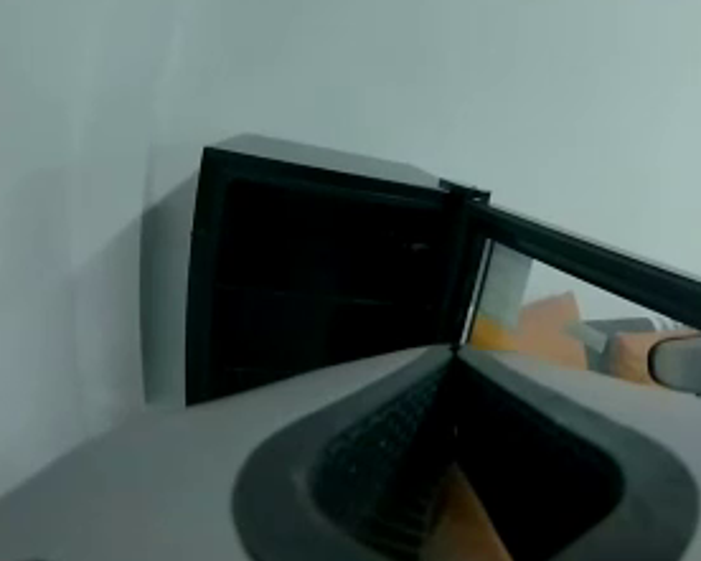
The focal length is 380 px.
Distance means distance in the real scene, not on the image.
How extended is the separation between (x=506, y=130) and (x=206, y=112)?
2.260 feet

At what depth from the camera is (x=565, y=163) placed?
87.0 centimetres

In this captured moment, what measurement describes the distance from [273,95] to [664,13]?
1162mm

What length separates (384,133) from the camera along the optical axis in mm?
798

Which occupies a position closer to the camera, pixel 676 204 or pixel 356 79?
pixel 356 79

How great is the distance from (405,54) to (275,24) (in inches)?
11.33

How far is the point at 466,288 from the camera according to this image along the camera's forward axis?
52.1 centimetres

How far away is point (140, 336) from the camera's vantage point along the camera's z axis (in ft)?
2.870

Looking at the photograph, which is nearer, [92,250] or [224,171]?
[224,171]

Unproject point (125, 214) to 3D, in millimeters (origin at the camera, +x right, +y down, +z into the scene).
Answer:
(-460, -110, 758)

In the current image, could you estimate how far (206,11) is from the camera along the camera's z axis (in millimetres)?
657

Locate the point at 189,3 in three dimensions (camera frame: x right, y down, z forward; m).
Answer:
(-0.361, -0.526, 0.642)

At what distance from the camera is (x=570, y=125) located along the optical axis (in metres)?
0.827

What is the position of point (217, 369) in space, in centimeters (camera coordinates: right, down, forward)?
(-19.8, 13.6, 60.1)

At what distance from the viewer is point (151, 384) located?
0.962 meters

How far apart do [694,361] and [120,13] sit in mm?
934

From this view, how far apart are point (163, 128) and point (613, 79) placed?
1.140 meters

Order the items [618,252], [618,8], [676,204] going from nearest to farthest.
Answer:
[618,252] → [618,8] → [676,204]

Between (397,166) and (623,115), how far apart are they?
0.710 meters

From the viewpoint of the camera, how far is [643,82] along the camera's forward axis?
2.585 ft

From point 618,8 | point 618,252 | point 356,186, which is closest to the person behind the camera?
point 618,252

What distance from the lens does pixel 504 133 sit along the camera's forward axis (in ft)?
2.691
